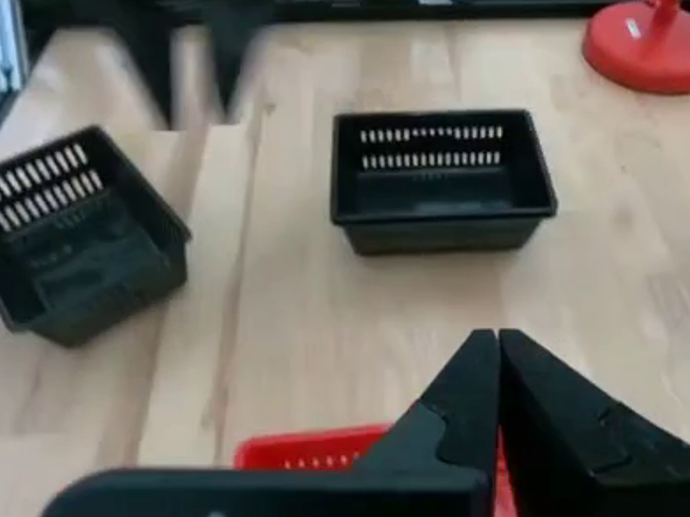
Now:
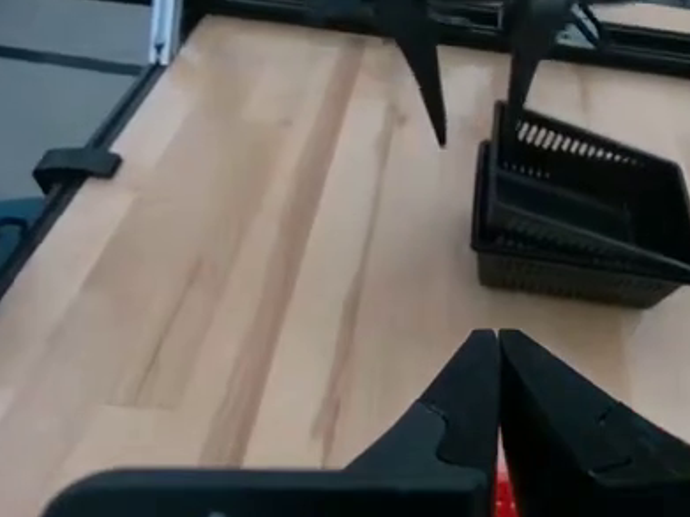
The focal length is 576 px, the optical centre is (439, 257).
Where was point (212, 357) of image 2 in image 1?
[96, 372]
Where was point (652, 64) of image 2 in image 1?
[516, 9]
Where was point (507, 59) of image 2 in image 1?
[374, 27]
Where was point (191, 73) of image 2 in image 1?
[49, 93]
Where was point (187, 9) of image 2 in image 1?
[32, 27]
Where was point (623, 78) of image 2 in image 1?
[491, 28]
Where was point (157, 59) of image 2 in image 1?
[8, 84]
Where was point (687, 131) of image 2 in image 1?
[556, 70]
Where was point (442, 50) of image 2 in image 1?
[307, 28]
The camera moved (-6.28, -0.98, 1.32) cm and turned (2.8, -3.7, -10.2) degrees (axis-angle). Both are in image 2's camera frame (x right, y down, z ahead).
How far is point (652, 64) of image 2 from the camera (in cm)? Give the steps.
Match in image 1: (516, 9)
Lens distortion: small
Without the rotation = (516, 9) rotated by (-2.8, 3.7, 10.2) degrees = (592, 59)
Parallax in x = 592 − 652 = -60 px
Pixels from centre = 592 − 439 = 153 px
Depth = (focal length × move right − pixels from centre × move ahead) ÷ parallax = (576 × (-6.28) − 153 × 1.32) ÷ (-60) = (-3617.28 − 201.96) ÷ (-60) = -3819.24 ÷ (-60) = 63.7 cm
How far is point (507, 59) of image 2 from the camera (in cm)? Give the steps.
Match in image 1: (374, 27)
Lens distortion: small
Without the rotation = (374, 27) rotated by (-2.8, 3.7, 10.2) degrees = (450, 55)
Parallax in x = 450 − 507 = -57 px
Pixels from centre = 450 − 439 = 11 px
Depth = (focal length × move right − pixels from centre × move ahead) ÷ parallax = (576 × (-6.28) − 11 × 1.32) ÷ (-57) = (-3617.28 − 14.52) ÷ (-57) = -3631.8 ÷ (-57) = 63.7 cm
